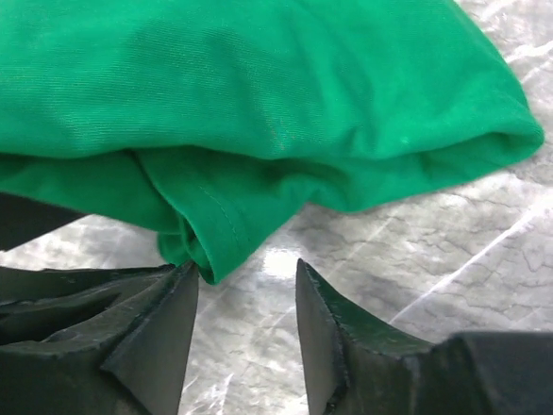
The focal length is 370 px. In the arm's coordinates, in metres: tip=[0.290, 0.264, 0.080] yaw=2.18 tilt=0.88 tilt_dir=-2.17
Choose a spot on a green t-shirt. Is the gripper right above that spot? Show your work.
Green t-shirt: at (223, 226)
Going straight down, the gripper lands at: (296, 250)
Error right in the image ≈ -0.007 m
Error up in the image ≈ 0.018 m
Image right, in the arm's axes = (cos(yaw), sin(yaw)) = (cos(2.18), sin(2.18)) = (-0.572, 0.820)
Image up, in the arm's axes = (-sin(yaw), cos(yaw)) = (-0.820, -0.572)
Move = error right × image right + error up × image up = -0.007 × (-0.572, 0.820) + 0.018 × (-0.820, -0.572) = (-0.011, -0.016) m
Goal = tip + move = (0.290, 0.264) + (-0.011, -0.016) = (0.279, 0.248) m
Distance to move = √((-0.011)² + (-0.016)²) = 0.019 m
Lined up (within 0.02 m)? 0.019 < 0.02, so yes
